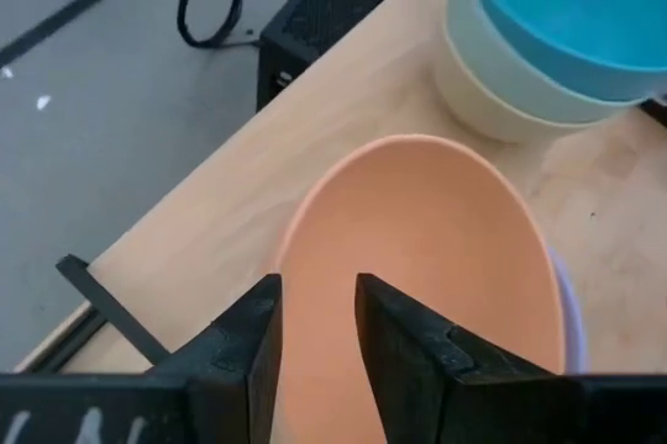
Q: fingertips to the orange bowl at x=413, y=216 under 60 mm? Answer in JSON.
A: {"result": false}
